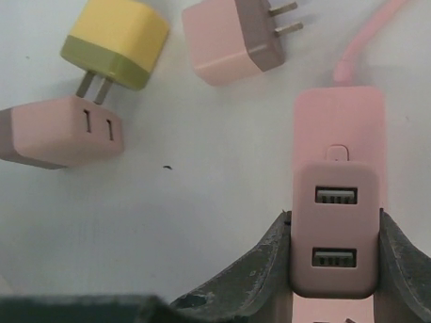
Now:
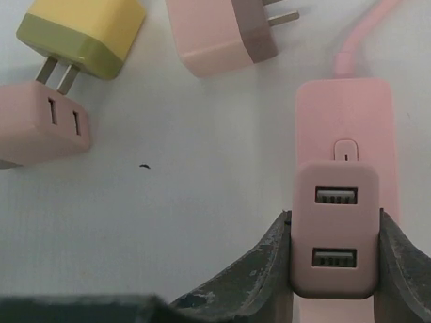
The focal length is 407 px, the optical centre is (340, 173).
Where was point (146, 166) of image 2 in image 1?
[168, 167]
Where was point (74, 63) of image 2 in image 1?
[107, 77]
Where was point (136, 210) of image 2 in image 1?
[160, 206]
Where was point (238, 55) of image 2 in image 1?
[246, 65]
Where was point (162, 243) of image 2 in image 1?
[182, 236]
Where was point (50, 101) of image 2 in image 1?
[86, 112]
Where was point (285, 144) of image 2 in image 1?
[290, 147]
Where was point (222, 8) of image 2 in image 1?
[230, 23]
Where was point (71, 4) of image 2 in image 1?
[103, 25]
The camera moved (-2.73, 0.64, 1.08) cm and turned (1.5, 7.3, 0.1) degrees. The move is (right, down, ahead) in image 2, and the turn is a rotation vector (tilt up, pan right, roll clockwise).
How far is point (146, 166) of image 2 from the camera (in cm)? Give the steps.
In image 1: (168, 167)
Lens distortion: small
Without the rotation = (168, 167) rotated by (-1.5, -7.3, -0.1) degrees = (103, 178)
Parallax in x = 103 − 146 = -43 px
Pixels from centre = 103 − 340 = -237 px
Depth = (focal length × move right − pixels from centre × move ahead) / parallax = (407 × (-2.73) − (-237) × 1.08) / (-43) = (-1111.11 − (-255.96)) / (-43) = -855.15 / (-43) = 19.9 cm
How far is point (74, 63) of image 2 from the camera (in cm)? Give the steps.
In image 1: (107, 77)
Lens distortion: small
Without the rotation = (107, 77) rotated by (-1.5, -7.3, -0.1) degrees = (34, 81)
Parallax in x = 34 − 74 = -40 px
Pixels from centre = 34 − 340 = -306 px
Depth = (focal length × move right − pixels from centre × move ahead) / parallax = (407 × (-2.73) − (-306) × 1.08) / (-40) = (-1111.11 − (-330.48)) / (-40) = -780.63 / (-40) = 19.5 cm
